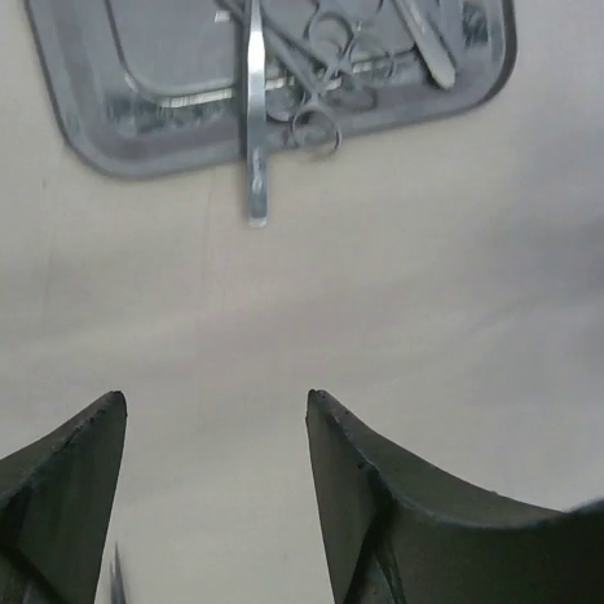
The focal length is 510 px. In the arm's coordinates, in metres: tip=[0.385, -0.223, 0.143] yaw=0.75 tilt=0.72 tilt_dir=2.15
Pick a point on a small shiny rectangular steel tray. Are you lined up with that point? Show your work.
Small shiny rectangular steel tray: pixel (167, 44)
Where the gripper would land, going straight down: (192, 328)
Gap right in the picture: about -0.012 m
Gap up in the picture: about 0.142 m
Picture right, in the arm's axes = (cos(yaw), sin(yaw)) = (cos(0.75), sin(0.75)) = (0.732, 0.682)
Picture up, in the arm's axes = (-sin(yaw), cos(yaw)) = (-0.682, 0.732)
Move = gap right * picture right + gap up * picture up = -0.012 * (0.732, 0.682) + 0.142 * (-0.682, 0.732) = (-0.106, 0.096) m
Target = tip + move = (0.385, -0.223) + (-0.106, 0.096) = (0.279, -0.127) m
Length of the move = sqrt((-0.106)^2 + 0.096^2) = 0.143 m
Lined up (within 0.02 m)? 0.143 >= 0.02, so no
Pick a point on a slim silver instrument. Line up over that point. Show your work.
Slim silver instrument: pixel (256, 128)
Where the gripper would land, going straight down: (192, 328)
Gap right in the picture: about 0.032 m
Gap up in the picture: about 0.104 m
Picture right, in the arm's axes = (cos(yaw), sin(yaw)) = (cos(0.75), sin(0.75)) = (0.732, 0.682)
Picture up, in the arm's axes = (-sin(yaw), cos(yaw)) = (-0.682, 0.732)
Move = gap right * picture right + gap up * picture up = 0.032 * (0.732, 0.682) + 0.104 * (-0.682, 0.732) = (-0.048, 0.098) m
Target = tip + move = (0.385, -0.223) + (-0.048, 0.098) = (0.337, -0.125) m
Length of the move = sqrt((-0.048)^2 + 0.098^2) = 0.109 m
Lined up already (within 0.02 m)? 0.109 >= 0.02, so no
